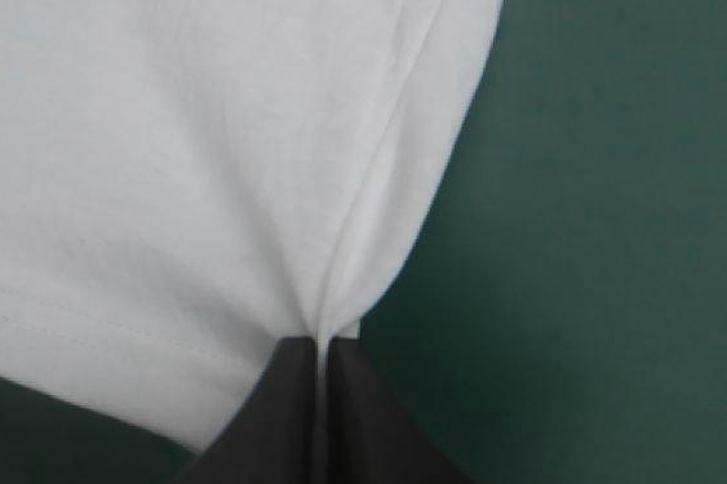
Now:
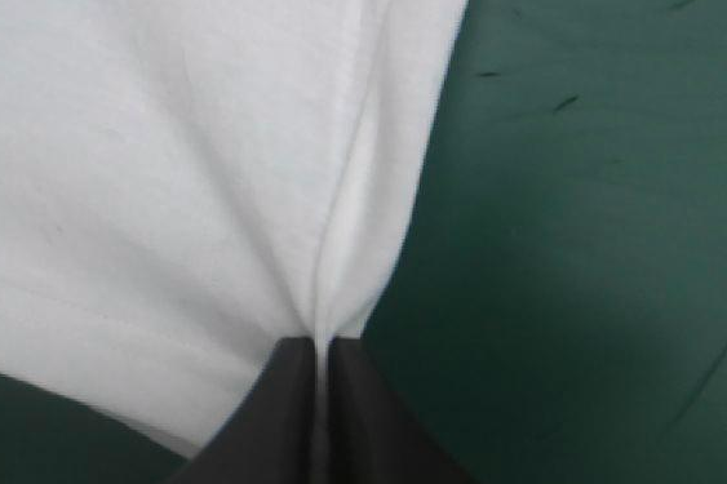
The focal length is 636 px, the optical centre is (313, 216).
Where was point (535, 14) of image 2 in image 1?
out of view
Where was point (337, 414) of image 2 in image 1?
on the gripper
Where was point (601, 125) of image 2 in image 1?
out of view
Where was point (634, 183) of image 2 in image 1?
out of view
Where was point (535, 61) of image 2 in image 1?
out of view
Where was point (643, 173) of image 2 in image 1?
out of view
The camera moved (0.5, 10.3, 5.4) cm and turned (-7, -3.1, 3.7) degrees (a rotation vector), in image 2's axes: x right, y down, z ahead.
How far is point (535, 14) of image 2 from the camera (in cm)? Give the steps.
In image 1: out of view, so can't triangulate
Depth: about 14.7 cm
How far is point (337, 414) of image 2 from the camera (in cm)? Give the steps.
In image 1: it moves with the camera, so can't triangulate
Depth: about 9.7 cm
